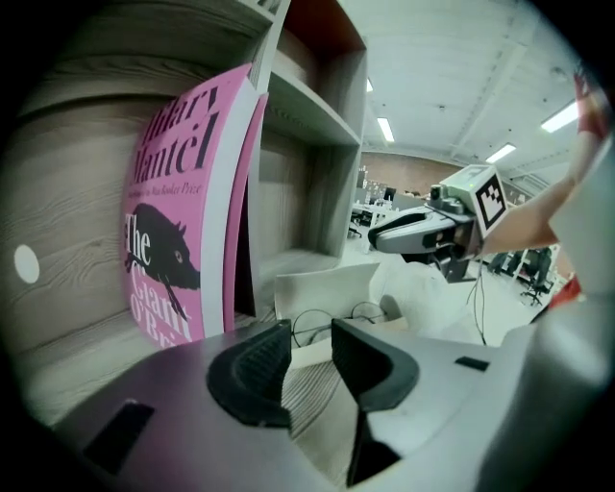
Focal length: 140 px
What is the depth value of the pink book at pixel column 183, row 221 in cm? Just the number.
Answer:
6.8
Point column 307, row 216 or point column 225, row 147, farther from camera?
Answer:
point column 307, row 216
Guess how far point column 222, row 338 is from the lens. (Unit: cm) Just the number.
Answer:
6.3
What depth would a depth sensor at the camera report for point column 285, row 284 in cm? Just the number.
Answer:
18.9
